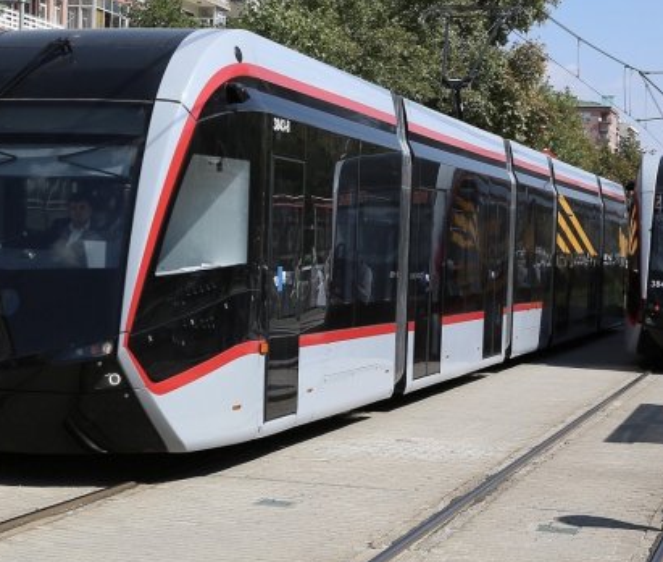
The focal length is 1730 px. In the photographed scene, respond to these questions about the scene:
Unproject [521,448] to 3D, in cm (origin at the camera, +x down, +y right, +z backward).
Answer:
(144, 164, -1503)

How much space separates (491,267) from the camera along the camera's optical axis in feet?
71.5

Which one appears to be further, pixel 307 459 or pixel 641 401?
pixel 641 401

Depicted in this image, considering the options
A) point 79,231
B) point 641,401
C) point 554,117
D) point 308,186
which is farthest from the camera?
point 554,117

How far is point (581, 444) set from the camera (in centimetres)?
1561

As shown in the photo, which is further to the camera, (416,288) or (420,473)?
(416,288)

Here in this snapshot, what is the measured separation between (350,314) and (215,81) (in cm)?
363

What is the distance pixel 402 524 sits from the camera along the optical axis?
1076cm

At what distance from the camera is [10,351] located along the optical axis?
11.4 m

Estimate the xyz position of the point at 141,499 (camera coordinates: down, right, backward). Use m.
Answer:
(1.46, -1.27, -11.49)

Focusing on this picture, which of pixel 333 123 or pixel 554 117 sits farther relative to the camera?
pixel 554 117

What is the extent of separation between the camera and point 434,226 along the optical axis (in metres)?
18.4

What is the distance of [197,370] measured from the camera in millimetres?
11802

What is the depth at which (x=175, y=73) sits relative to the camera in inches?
459

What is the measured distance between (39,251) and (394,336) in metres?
5.95

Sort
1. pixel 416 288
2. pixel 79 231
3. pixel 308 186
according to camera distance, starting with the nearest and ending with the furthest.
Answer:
pixel 79 231, pixel 308 186, pixel 416 288

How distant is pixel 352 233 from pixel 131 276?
13.8 feet

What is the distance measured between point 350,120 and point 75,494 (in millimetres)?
4972

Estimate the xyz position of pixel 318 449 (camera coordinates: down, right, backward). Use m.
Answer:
(1.42, -0.11, -14.59)

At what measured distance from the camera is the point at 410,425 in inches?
658

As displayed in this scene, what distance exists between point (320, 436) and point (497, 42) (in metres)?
47.8

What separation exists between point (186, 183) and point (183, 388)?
4.53 ft

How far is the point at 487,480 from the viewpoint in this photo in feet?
41.6
